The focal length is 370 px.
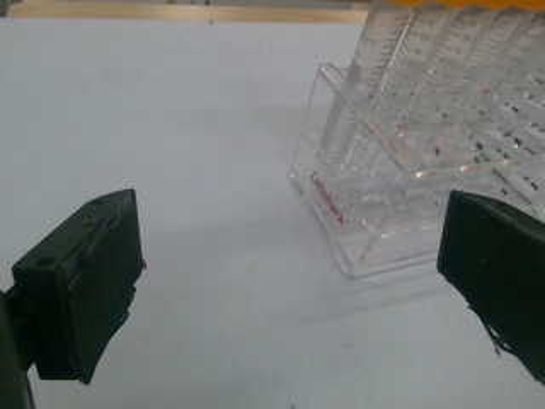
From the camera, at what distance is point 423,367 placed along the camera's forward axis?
16.0 centimetres

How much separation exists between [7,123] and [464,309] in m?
0.277

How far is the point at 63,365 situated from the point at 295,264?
129mm

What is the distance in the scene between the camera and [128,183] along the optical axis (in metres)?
0.202

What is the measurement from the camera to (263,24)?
39.4 cm

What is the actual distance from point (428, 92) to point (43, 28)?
1.030ft

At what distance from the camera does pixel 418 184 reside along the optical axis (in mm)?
142

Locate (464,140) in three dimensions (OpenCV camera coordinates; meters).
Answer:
(0.084, -0.028, 0.167)

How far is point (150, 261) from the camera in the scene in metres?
0.171

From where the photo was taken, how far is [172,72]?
0.291m

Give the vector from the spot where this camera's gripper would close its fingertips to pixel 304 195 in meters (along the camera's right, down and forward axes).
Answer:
(0.015, -0.012, 0.108)

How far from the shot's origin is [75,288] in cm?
6.3

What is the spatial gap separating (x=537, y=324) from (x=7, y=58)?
1.118 ft

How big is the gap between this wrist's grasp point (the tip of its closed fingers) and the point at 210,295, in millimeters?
69

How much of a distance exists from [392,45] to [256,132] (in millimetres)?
116

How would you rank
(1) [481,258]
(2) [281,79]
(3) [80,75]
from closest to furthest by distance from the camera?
(1) [481,258]
(3) [80,75]
(2) [281,79]

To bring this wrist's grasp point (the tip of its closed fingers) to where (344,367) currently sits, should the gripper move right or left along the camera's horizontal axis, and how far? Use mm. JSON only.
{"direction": "right", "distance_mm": 26}

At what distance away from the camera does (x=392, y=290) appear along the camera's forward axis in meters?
0.185

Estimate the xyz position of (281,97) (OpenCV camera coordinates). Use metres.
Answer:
(0.007, -0.085, 0.295)

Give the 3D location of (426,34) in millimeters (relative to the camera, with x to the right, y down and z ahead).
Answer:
(66, -73, 162)

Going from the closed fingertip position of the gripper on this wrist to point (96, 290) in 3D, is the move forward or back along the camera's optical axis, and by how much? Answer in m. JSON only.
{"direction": "back", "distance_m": 0.043}

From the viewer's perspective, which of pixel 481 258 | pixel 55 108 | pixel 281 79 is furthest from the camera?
pixel 281 79

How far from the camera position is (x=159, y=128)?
0.239m

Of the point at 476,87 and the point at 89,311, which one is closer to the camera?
the point at 89,311

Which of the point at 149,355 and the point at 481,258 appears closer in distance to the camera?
the point at 481,258

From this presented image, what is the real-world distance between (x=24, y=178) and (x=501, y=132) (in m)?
0.241

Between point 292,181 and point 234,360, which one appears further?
point 292,181
